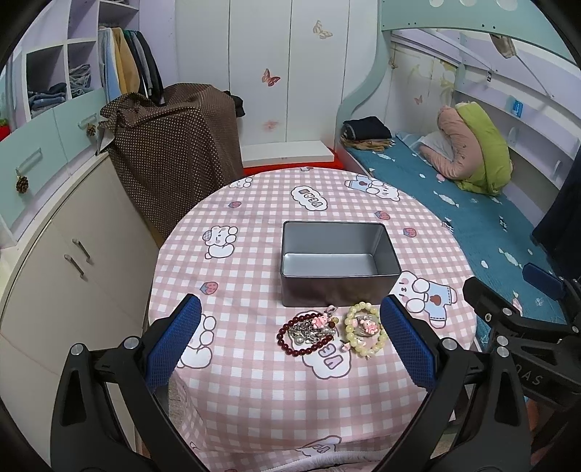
<question>In this picture, how far from the camera is the brown dotted cover near (171,145)?</question>
<answer>72.1 cm</answer>
<question>Measure the grey metal tin near (340,267) to the point at (319,72), straight line.</question>
<answer>146.3 cm</answer>
<question>how far away is the brown dotted cover near (171,145) from the pink checked cloth near (254,276)</question>
<answer>69.9 cm</answer>
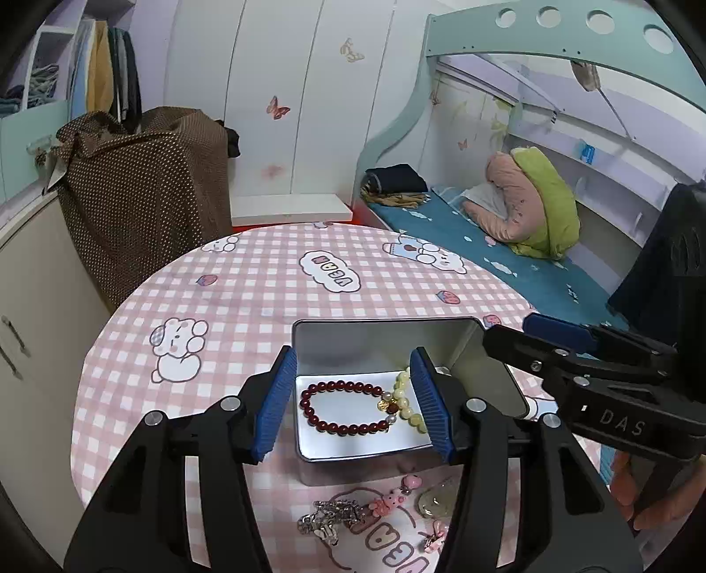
<question>In this picture, how far from the camera is the pale green pendant near (436,500)?</question>
<answer>13.3 cm</answer>
<question>Measure the pale green pendant near (436,500) to the brown dotted cover near (141,185), straight line.</question>
<answer>82.0 cm</answer>
<question>how far away is the point at (152,117) from the open metal tin near (379,339)</question>
<answer>133.1 cm</answer>
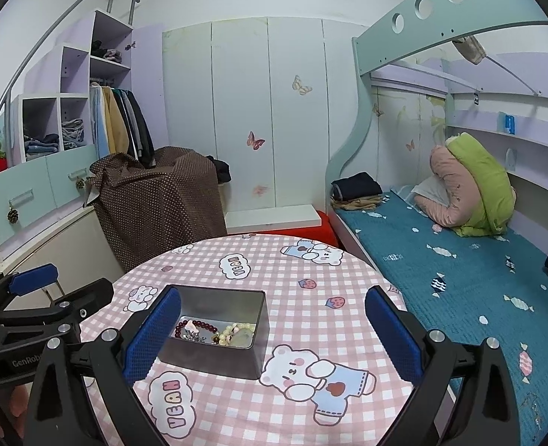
<question>In this picture, how far from the camera is the blue cover near (457,264)?</question>
<answer>77.0 cm</answer>
<question>Measure the blue cover near (457,264) to the point at (464,196), straight line.</question>
<answer>43.2 cm</answer>
<question>how far away is the point at (135,87) from the point at (79,297)</question>
<answer>170.3 cm</answer>
